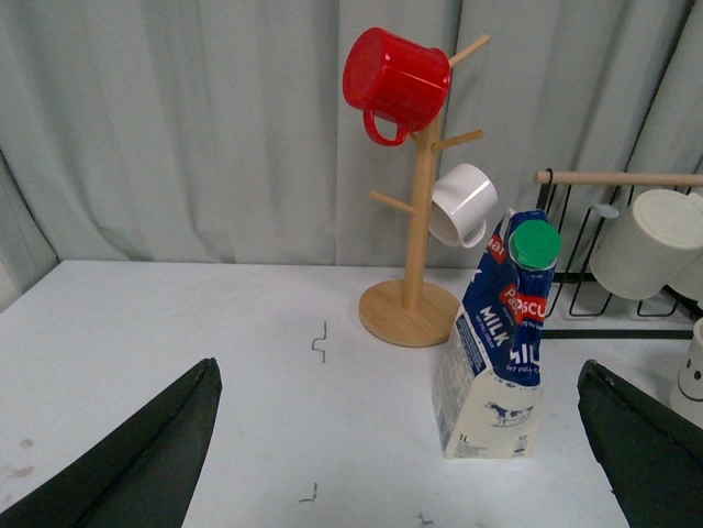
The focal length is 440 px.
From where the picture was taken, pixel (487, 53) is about 45 cm away.
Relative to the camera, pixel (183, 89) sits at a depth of 49 cm.
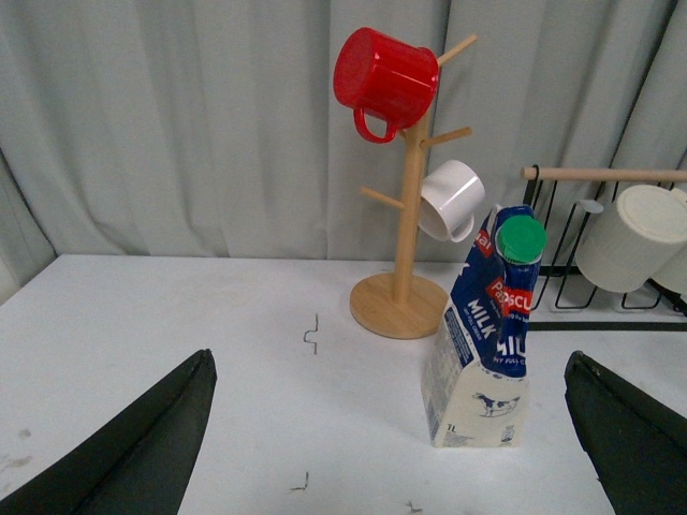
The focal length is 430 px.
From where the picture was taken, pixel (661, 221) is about 42 cm away.
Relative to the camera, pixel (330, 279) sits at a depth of 60 cm.
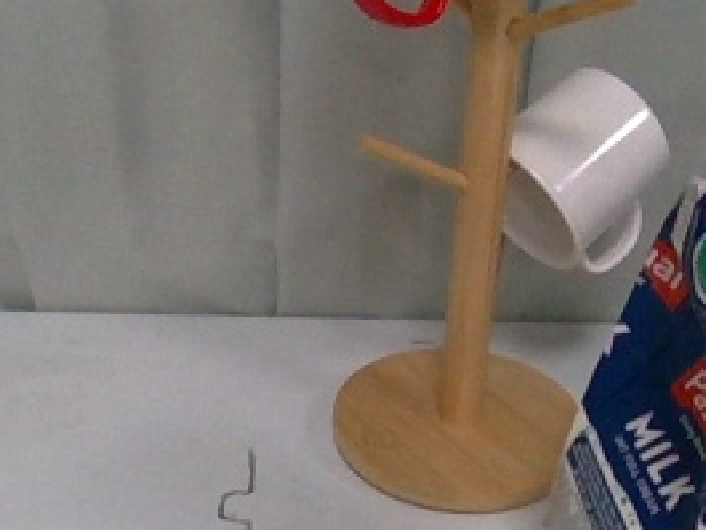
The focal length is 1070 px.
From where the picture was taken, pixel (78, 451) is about 52 cm away.
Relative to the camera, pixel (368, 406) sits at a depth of 54 cm.
